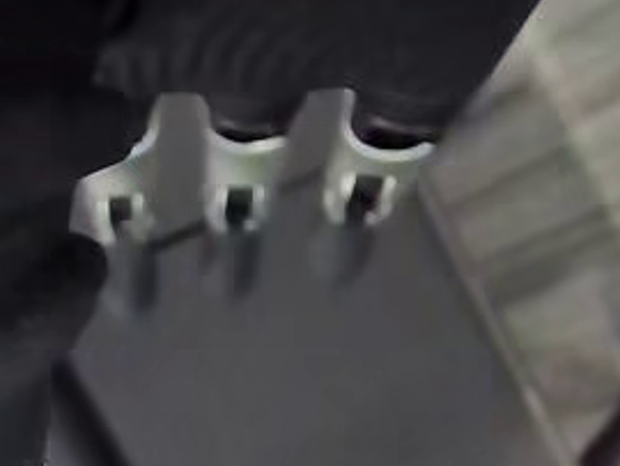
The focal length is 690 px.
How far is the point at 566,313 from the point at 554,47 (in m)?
0.255

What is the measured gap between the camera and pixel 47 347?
59 mm

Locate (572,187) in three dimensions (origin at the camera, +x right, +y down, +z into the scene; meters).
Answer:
(0.237, -0.038, 0.711)

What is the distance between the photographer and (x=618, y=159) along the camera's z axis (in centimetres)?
68.2

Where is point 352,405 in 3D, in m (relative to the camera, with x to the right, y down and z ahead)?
(0.024, 0.099, 0.398)

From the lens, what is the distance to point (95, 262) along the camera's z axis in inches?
2.50

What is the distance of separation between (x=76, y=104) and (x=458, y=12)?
4.2cm

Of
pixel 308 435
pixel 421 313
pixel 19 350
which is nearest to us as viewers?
pixel 19 350

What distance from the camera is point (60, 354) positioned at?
2.47 inches

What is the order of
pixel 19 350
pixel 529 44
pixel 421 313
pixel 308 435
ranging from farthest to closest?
pixel 529 44
pixel 421 313
pixel 308 435
pixel 19 350

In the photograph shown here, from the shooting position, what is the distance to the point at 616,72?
661 mm

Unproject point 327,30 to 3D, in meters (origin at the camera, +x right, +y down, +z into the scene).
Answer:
(0.001, -0.020, 0.075)

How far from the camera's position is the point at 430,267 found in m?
0.495

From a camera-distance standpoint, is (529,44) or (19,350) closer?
(19,350)

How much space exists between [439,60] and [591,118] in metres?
0.644

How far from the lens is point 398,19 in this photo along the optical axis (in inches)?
2.97

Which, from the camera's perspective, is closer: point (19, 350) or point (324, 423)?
point (19, 350)

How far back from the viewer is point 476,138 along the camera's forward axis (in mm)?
747

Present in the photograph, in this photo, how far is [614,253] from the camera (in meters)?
0.709

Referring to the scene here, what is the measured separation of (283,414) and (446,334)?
0.160m

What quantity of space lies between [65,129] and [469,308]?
0.477 metres

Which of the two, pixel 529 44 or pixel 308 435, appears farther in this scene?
pixel 529 44

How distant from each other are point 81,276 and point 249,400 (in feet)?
0.981
